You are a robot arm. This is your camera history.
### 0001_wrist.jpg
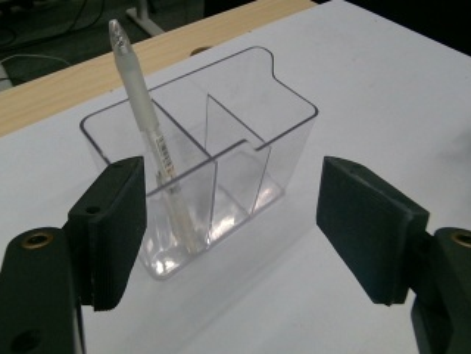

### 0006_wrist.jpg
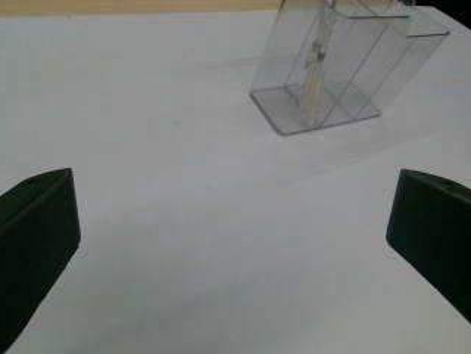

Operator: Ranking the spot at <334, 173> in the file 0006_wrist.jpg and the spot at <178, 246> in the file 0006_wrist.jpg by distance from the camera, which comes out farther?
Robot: The spot at <334, 173> in the file 0006_wrist.jpg
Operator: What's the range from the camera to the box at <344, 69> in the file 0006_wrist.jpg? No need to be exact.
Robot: Approximately 234 millimeters
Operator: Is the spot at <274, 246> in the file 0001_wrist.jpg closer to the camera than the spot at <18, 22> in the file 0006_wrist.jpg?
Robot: Yes
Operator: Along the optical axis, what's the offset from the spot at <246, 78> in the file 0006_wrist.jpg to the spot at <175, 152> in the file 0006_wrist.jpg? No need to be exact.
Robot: Approximately -79 millimeters
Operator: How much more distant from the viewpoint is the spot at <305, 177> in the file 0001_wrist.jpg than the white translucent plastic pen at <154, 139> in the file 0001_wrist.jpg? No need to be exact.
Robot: Approximately 110 millimeters
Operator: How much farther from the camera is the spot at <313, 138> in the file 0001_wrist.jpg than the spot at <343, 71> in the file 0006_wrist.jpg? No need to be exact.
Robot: 76 millimeters
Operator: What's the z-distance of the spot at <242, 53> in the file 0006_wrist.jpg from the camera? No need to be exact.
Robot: Approximately 335 millimeters
